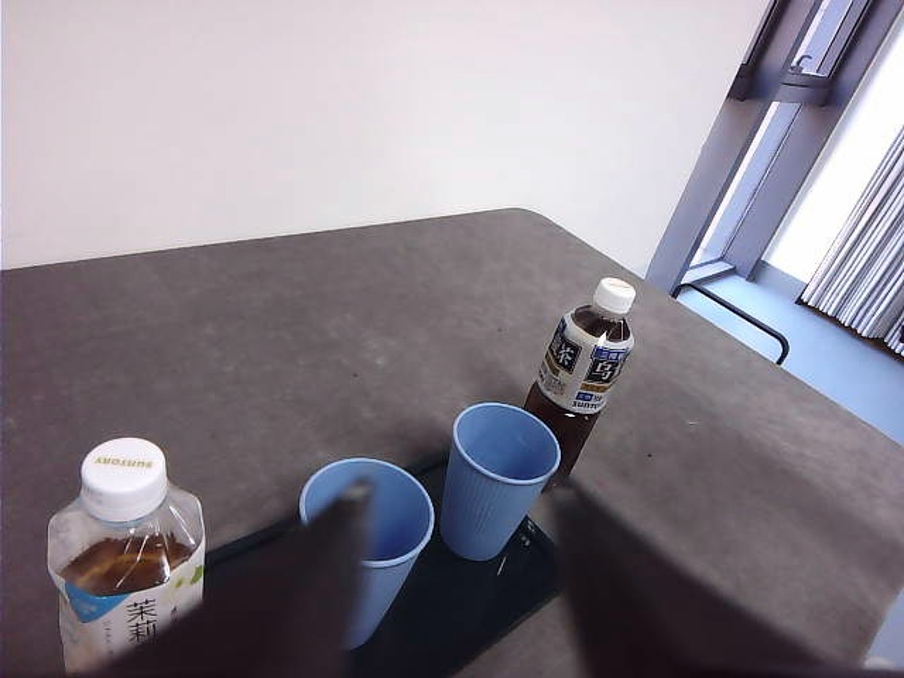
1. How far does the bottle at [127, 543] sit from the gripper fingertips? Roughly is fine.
about 20 centimeters
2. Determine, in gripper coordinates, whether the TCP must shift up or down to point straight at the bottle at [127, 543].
down
